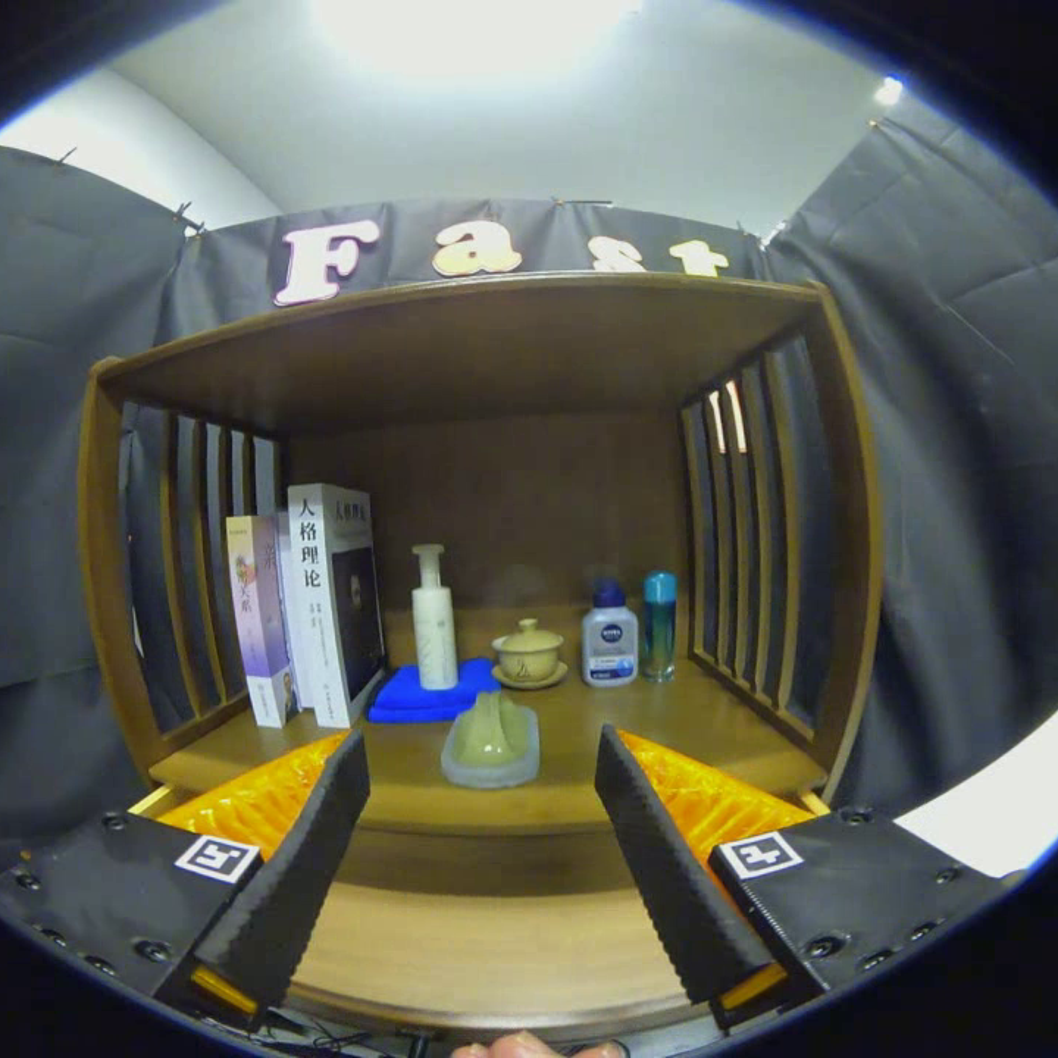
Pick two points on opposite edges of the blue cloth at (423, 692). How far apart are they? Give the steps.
Real span: about 12.6 cm
Edge pixels: (374, 698), (499, 685)
Apparent span = sqrt((499 - 374)^2 + (698 - 685)^2) = 126 px
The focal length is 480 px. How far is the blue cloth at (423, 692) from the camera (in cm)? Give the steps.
Distance = focal length * real span / apparent span = 480 * 12.6 / 126 = 48.0 cm
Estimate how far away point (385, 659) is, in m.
0.58
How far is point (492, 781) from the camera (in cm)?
30.6
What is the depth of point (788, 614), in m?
0.34
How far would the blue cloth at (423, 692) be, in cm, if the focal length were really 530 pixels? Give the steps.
Distance = focal length * real span / apparent span = 530 * 12.6 / 126 = 53.0 cm
